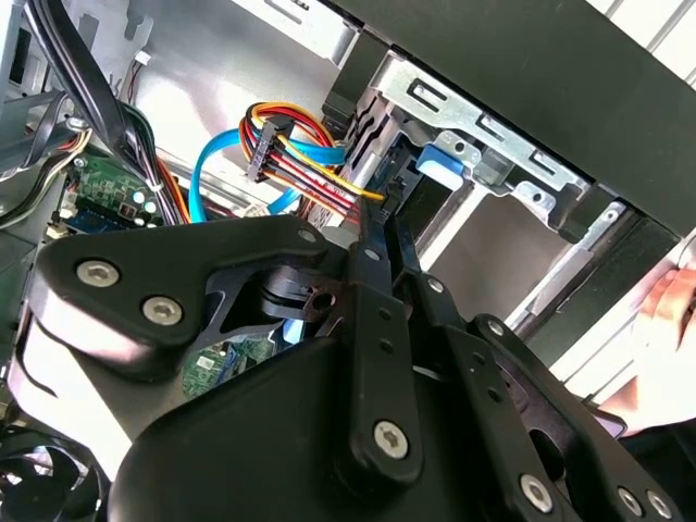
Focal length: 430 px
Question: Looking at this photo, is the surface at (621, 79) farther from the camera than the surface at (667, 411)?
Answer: nope

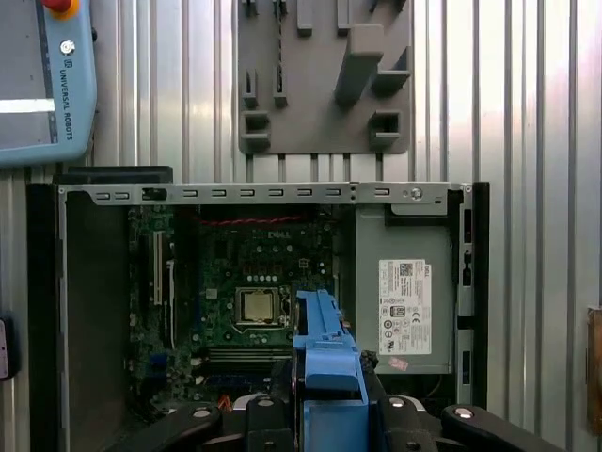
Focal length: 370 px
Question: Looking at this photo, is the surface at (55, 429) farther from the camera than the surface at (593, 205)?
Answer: nope

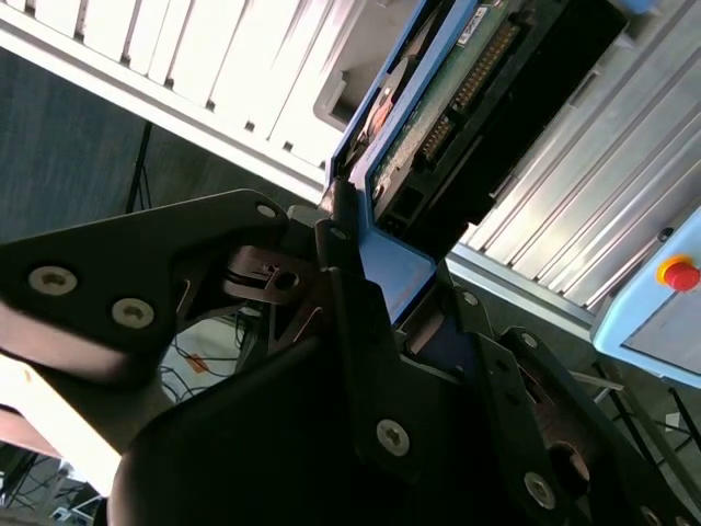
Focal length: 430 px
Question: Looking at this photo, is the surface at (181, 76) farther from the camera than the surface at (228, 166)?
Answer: nope

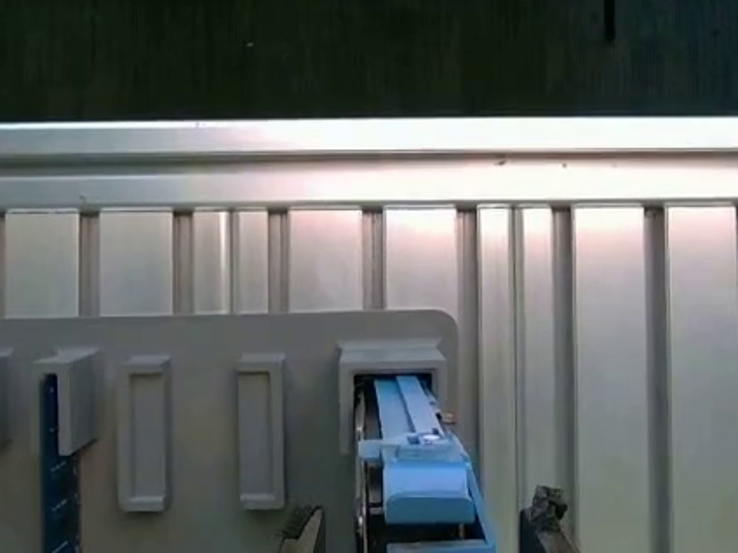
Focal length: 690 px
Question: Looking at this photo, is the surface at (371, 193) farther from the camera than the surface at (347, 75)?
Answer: nope

